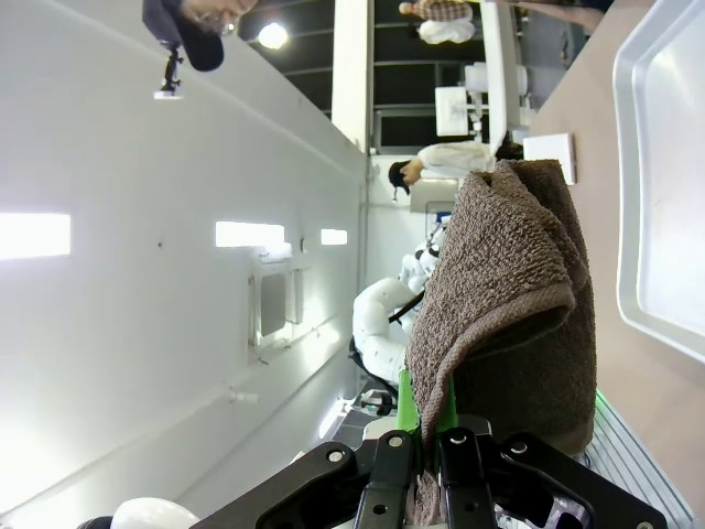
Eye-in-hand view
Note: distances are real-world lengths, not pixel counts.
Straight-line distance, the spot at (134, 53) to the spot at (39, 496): 227.0 cm.
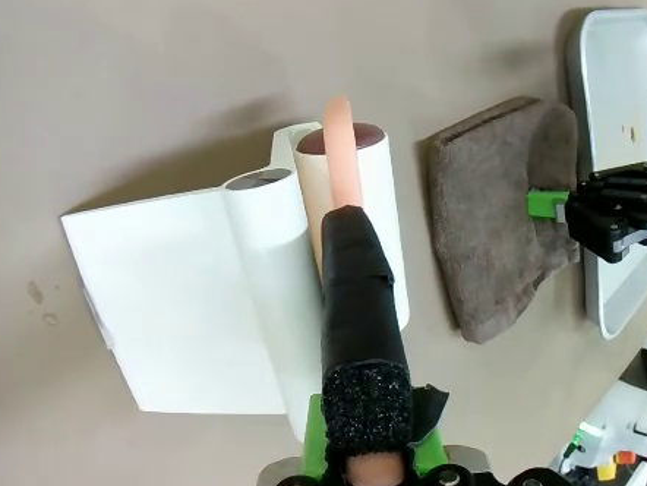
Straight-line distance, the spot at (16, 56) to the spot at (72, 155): 5.2 cm.
